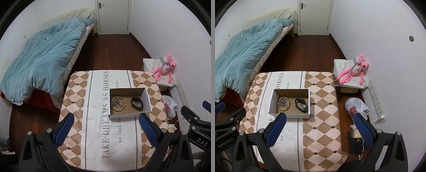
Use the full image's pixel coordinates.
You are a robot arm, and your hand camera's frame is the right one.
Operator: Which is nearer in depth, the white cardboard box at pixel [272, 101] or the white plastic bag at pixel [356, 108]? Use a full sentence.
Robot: Between the white cardboard box at pixel [272, 101] and the white plastic bag at pixel [356, 108], the one more in the foreground is the white cardboard box.
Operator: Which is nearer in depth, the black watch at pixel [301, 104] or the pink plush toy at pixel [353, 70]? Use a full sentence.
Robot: Between the black watch at pixel [301, 104] and the pink plush toy at pixel [353, 70], the one more in the foreground is the black watch.
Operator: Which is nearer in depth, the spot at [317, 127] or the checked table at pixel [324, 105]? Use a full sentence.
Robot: Between the spot at [317, 127] and the checked table at pixel [324, 105], the one more in the foreground is the spot at [317, 127].
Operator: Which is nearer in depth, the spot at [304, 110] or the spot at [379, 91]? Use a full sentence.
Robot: Between the spot at [304, 110] and the spot at [379, 91], the one more in the foreground is the spot at [304, 110].
